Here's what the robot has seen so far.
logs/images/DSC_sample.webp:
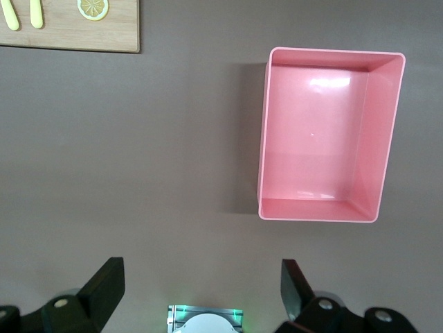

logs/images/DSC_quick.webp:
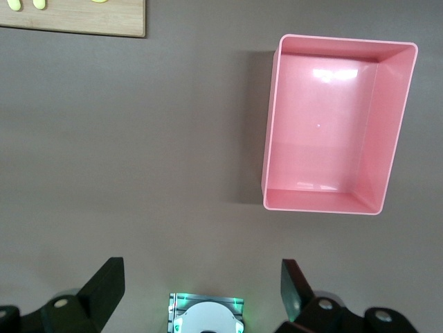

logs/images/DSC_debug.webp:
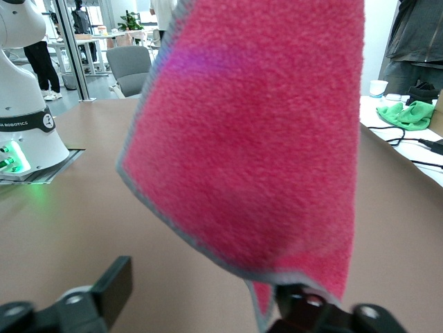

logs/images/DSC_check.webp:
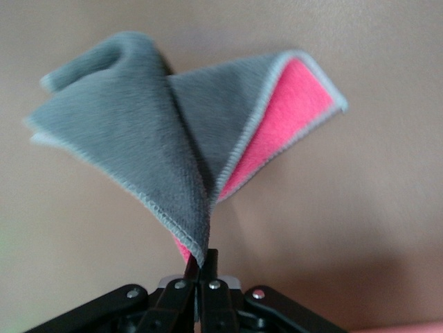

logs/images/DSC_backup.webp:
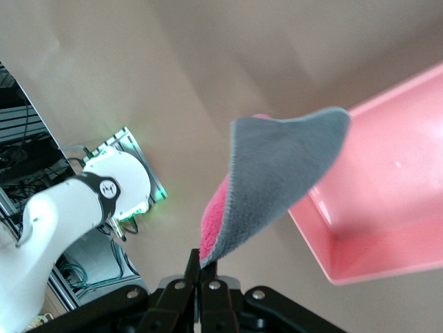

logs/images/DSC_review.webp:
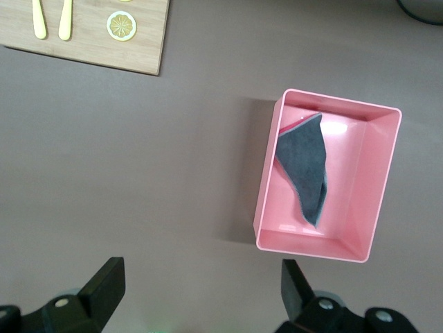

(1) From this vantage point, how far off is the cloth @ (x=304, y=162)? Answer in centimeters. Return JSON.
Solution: {"result_cm": 61}
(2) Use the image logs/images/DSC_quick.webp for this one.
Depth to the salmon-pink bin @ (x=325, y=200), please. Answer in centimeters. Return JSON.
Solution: {"result_cm": 58}
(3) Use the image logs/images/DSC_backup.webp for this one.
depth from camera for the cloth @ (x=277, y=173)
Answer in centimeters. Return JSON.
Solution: {"result_cm": 18}
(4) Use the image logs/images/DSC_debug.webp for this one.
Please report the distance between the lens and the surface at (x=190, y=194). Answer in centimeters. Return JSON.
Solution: {"result_cm": 11}
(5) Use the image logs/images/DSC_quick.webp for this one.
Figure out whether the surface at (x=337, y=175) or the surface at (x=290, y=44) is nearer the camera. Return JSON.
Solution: {"result": "surface at (x=290, y=44)"}
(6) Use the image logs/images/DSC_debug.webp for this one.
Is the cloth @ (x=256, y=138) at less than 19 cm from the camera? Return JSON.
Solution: {"result": true}
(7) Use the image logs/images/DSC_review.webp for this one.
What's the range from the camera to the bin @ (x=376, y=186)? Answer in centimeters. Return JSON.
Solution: {"result_cm": 56}
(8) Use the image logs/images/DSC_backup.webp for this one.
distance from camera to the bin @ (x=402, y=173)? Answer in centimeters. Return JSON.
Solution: {"result_cm": 43}
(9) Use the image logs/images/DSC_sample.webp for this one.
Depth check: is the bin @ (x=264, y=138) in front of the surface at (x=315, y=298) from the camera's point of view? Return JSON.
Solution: {"result": false}
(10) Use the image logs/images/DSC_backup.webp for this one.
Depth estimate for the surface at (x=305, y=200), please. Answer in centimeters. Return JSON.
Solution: {"result_cm": 48}
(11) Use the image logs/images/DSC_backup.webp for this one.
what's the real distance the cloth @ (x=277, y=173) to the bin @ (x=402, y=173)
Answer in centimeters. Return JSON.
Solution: {"result_cm": 35}
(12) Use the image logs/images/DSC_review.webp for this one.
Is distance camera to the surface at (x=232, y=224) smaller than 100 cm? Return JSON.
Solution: {"result": true}
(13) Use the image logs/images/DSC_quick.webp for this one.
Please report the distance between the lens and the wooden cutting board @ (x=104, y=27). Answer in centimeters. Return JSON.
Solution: {"result_cm": 53}
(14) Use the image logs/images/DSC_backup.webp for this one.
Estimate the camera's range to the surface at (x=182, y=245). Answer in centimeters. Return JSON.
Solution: {"result_cm": 69}
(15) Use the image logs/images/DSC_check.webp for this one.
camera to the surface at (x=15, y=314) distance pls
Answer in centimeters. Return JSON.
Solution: {"result_cm": 33}
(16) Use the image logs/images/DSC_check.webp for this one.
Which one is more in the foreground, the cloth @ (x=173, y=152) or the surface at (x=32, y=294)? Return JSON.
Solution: {"result": "cloth @ (x=173, y=152)"}
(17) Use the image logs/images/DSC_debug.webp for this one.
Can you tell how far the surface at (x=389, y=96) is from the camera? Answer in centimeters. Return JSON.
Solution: {"result_cm": 126}
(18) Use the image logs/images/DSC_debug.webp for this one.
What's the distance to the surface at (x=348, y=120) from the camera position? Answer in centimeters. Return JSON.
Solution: {"result_cm": 10}
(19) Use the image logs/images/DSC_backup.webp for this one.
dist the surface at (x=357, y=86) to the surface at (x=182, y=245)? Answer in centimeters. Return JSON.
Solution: {"result_cm": 53}
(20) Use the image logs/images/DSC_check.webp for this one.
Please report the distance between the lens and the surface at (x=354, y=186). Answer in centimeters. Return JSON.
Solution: {"result_cm": 17}
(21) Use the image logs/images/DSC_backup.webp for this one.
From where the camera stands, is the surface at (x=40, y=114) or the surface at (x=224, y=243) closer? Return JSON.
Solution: {"result": "surface at (x=224, y=243)"}
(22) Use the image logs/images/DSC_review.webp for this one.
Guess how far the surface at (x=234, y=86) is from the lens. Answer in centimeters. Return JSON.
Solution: {"result_cm": 60}
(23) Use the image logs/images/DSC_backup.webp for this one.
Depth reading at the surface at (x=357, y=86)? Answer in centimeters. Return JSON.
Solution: {"result_cm": 41}
